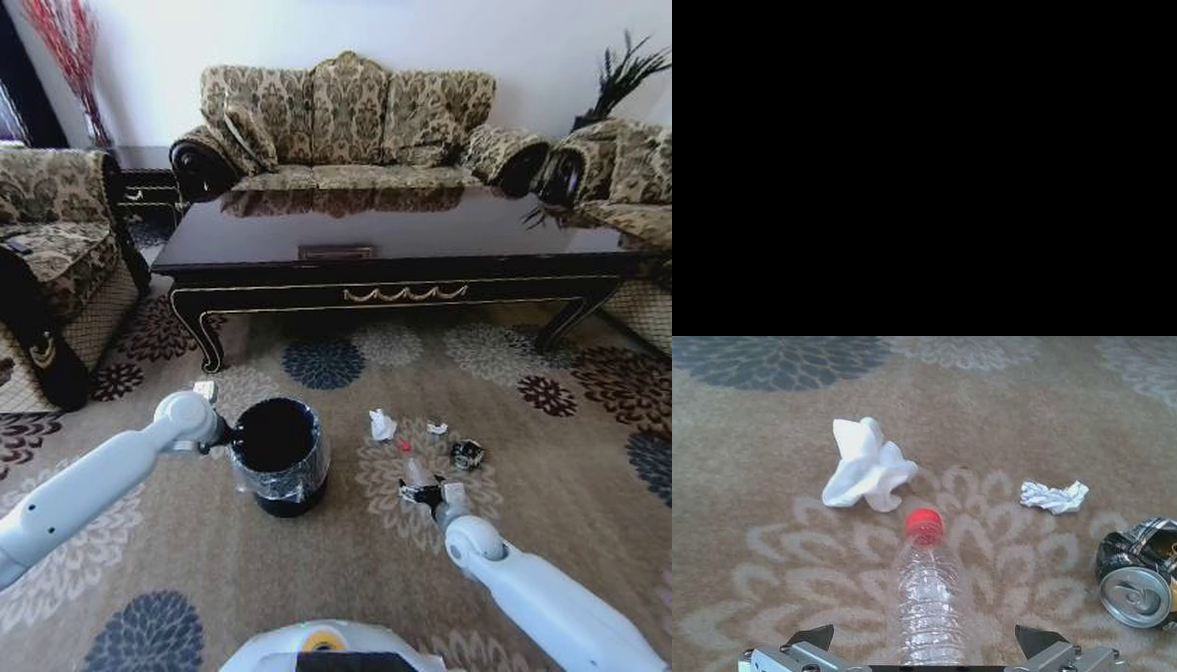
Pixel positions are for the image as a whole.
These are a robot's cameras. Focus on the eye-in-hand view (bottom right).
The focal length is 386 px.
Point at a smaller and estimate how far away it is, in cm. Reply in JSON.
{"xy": [1054, 496], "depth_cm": 40.1}
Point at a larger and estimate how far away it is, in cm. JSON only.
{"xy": [864, 466], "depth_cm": 37.6}
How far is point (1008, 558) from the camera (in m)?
0.361
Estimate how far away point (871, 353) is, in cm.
66.8
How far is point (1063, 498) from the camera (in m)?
0.401
